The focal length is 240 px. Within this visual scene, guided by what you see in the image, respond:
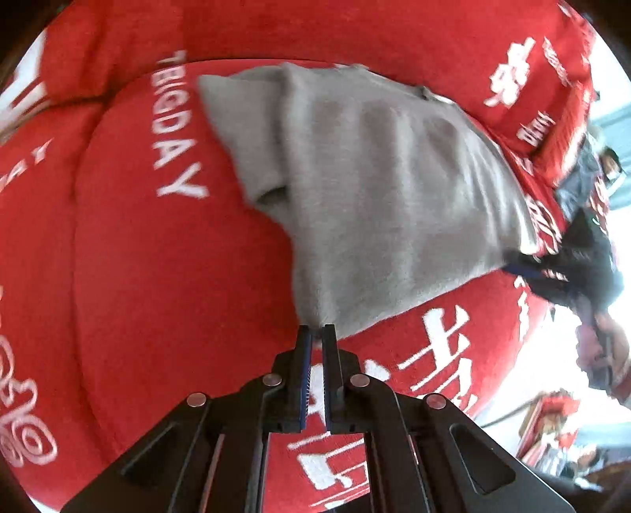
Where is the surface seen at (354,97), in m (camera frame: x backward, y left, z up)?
(-0.201, -0.039, 0.173)

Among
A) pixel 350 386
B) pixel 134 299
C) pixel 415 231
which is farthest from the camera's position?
pixel 415 231

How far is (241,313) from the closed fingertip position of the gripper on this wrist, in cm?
4.5

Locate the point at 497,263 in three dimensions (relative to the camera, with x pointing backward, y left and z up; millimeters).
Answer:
(-218, -203, 5)

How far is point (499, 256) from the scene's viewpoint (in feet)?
0.722

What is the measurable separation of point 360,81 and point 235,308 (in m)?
0.285

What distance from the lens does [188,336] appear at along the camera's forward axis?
0.125 m

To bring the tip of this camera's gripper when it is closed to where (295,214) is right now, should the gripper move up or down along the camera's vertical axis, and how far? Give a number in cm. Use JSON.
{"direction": "up", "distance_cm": 6.7}

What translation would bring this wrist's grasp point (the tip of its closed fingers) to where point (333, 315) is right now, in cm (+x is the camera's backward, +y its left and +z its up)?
(-1.4, -1.0, 0.6)

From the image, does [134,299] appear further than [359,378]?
Yes

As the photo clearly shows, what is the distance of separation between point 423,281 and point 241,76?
0.254 meters

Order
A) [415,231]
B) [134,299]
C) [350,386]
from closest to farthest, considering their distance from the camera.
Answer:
[350,386]
[134,299]
[415,231]

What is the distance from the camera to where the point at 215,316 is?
0.433 feet

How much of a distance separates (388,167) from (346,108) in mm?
72

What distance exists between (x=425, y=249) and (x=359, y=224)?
0.060m

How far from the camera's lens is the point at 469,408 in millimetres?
184

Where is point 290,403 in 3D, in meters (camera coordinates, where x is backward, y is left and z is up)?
(-0.071, 0.009, -0.045)

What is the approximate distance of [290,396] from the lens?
0.073 meters

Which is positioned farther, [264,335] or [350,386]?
[264,335]

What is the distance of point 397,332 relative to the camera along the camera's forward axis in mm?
170

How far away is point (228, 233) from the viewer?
5.75 inches

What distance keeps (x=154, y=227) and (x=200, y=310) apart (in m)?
0.065

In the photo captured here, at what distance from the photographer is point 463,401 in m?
0.181

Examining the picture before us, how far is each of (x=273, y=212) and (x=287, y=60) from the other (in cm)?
21.1

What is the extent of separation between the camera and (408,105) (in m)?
0.235

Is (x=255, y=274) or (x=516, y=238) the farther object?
(x=516, y=238)

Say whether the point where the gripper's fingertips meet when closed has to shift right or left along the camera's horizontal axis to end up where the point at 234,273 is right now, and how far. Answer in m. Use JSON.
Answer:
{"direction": "left", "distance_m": 0.049}
